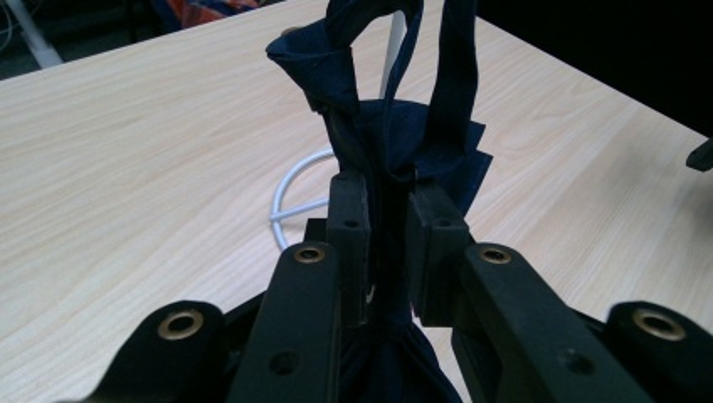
The depth of the surface at column 372, row 314 is 4.1 inches.
Of the surface at column 98, row 160 and the surface at column 227, row 348, the camera is farther from the surface at column 98, row 160.
The surface at column 148, row 240 sits 9.8 inches from the camera.
The distance from the camera to the surface at column 533, row 178 exceeds that to the surface at column 532, row 298 by 10.6 inches.
Looking through the camera, the surface at column 661, row 136 is about 15.7 inches away.
